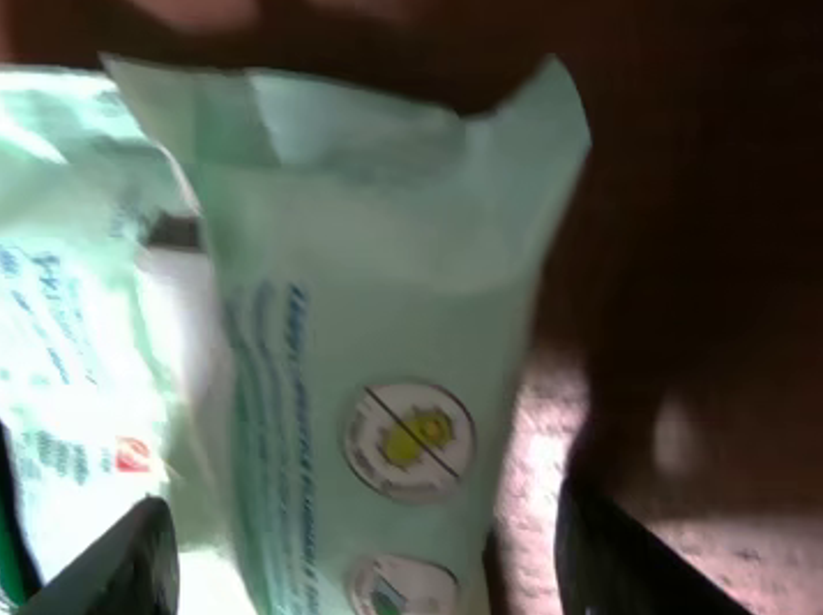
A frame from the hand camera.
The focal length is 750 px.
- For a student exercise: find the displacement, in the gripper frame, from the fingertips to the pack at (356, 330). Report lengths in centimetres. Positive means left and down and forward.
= (-0.1, -3.5, -0.5)
